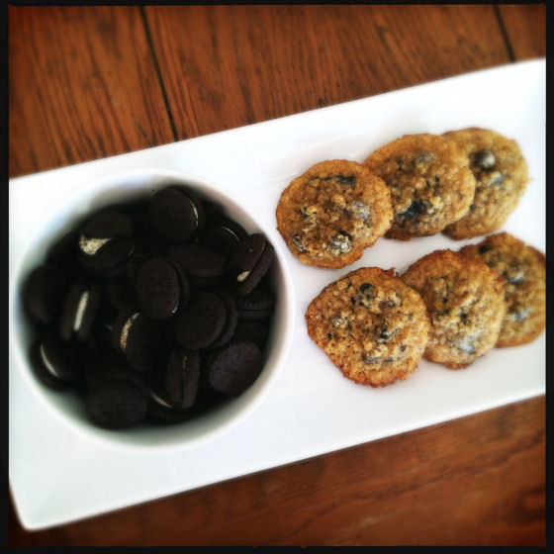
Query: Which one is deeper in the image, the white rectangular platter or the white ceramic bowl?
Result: the white rectangular platter
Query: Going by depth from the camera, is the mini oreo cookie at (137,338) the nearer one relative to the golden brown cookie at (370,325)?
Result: yes
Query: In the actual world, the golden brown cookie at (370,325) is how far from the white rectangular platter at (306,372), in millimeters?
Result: 38 mm
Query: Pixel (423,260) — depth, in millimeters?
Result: 384 mm
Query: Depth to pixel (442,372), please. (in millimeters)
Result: 377 mm
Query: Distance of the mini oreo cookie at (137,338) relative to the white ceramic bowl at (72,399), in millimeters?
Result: 39 mm
